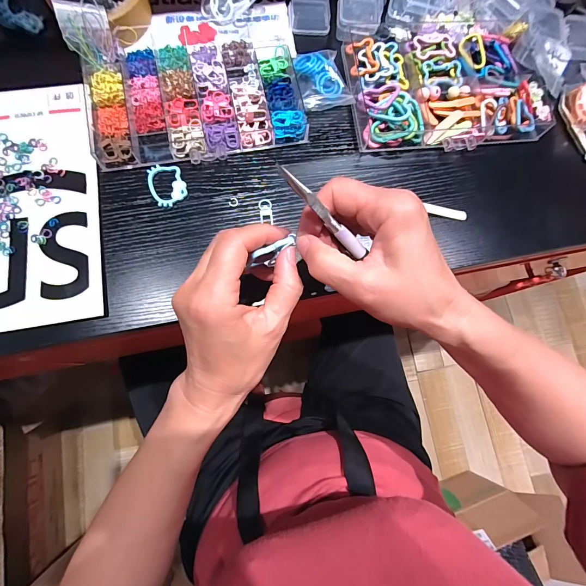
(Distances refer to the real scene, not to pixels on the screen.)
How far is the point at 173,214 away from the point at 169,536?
27.3cm

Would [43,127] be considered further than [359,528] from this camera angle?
Yes

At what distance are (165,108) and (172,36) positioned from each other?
0.305 ft

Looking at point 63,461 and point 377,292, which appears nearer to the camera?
point 377,292

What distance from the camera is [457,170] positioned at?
34.1 cm

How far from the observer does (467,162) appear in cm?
34.3

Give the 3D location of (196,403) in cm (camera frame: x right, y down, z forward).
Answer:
(-6.8, 7.8, 22.3)

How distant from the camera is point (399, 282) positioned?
0.193m

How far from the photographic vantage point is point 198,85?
0.322 meters

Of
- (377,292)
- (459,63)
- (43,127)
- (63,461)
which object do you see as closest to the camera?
(377,292)

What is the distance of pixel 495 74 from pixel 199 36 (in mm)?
337

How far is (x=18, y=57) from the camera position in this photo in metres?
0.340

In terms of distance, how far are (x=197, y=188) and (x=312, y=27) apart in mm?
236

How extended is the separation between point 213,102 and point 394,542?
1.362 feet

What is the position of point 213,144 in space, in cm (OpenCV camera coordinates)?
(-7.8, -14.6, 31.1)

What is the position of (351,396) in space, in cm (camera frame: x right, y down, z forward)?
(9.1, 16.2, 49.6)

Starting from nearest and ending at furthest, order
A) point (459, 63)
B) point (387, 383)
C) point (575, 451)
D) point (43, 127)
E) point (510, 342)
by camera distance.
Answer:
point (510, 342) → point (575, 451) → point (43, 127) → point (459, 63) → point (387, 383)

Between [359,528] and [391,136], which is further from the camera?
[391,136]

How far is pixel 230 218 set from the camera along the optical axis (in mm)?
310

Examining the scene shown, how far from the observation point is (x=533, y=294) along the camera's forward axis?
109.2cm

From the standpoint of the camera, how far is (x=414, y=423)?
52.5 cm

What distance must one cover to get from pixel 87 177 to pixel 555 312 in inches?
53.56

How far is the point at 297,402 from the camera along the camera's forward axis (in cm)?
59.4
